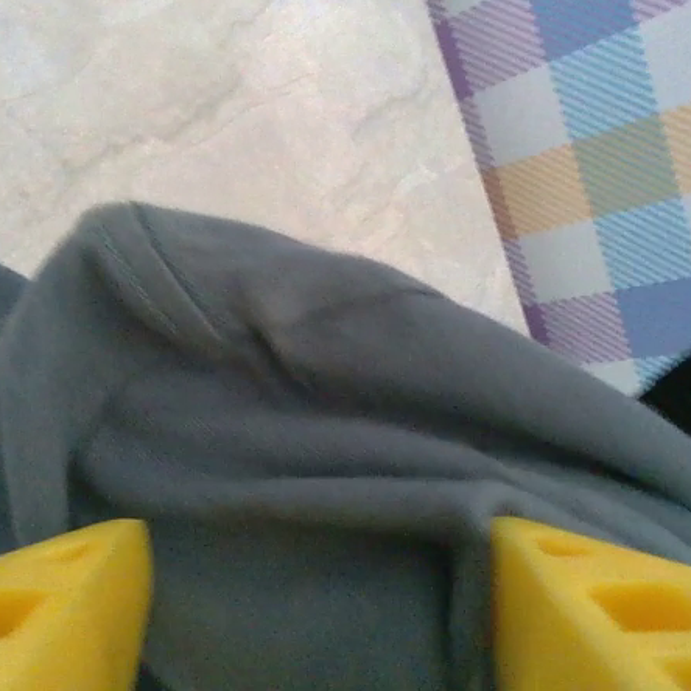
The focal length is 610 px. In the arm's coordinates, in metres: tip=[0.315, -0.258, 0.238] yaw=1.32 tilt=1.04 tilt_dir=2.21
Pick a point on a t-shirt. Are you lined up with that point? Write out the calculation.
T-shirt: pixel (285, 396)
Spot straight below the gripper: (312, 550)
Error right in the picture ≈ 0.000 m
Error up in the picture ≈ 0.025 m
Picture right, in the arm's axes = (cos(yaw), sin(yaw)) = (cos(1.32), sin(1.32)) = (0.248, 0.969)
Picture up, in the arm's axes = (-sin(yaw), cos(yaw)) = (-0.969, 0.248)
Move = error right × picture right + error up × picture up = 0.000 × (0.248, 0.969) + 0.025 × (-0.969, 0.248) = (-0.024, 0.006) m
Goal = tip + move = (0.315, -0.258) + (-0.024, 0.006) = (0.291, -0.252) m
Distance to move = √((-0.024)² + 0.006²) = 0.025 m
Lined up (within 0.02 m)? 0.025 ≥ 0.02, so no
